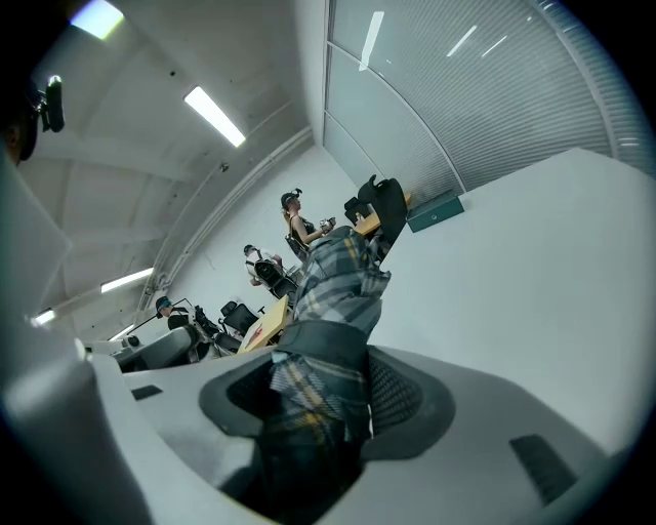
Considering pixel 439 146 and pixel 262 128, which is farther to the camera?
pixel 262 128

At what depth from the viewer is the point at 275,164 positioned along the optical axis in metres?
2.79

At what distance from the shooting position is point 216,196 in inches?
108.09

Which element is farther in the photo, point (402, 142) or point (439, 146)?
point (402, 142)

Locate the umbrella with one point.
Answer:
[334,297]

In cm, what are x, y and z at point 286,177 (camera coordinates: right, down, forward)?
(-83.6, -175.8, 284.4)

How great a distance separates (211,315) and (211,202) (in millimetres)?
2692

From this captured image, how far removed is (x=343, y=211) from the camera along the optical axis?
9.786 ft

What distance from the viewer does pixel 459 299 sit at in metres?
0.26

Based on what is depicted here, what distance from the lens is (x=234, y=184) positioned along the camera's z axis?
2.77m

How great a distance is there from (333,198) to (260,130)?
1.91 metres

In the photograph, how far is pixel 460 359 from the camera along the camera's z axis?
0.17 m

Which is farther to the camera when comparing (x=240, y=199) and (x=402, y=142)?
(x=240, y=199)

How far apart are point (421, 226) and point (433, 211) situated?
79 millimetres

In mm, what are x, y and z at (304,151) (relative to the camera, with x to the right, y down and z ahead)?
(-470, -2332, 2752)

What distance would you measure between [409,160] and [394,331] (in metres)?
1.61

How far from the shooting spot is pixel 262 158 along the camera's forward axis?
104.95 inches

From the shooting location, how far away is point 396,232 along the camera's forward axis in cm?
109.8
